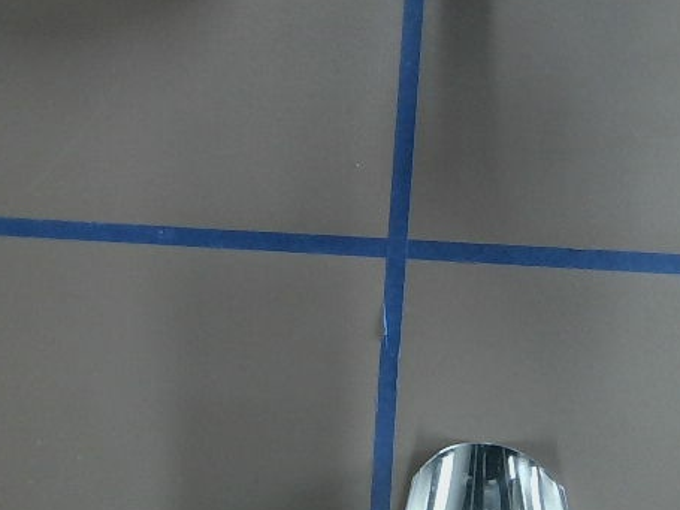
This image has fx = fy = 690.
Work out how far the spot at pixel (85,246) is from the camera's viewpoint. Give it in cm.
37
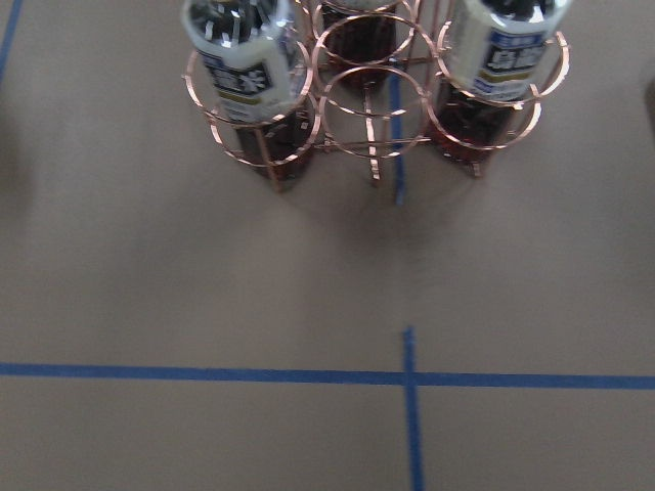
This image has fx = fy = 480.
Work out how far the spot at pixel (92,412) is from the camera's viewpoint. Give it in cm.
38
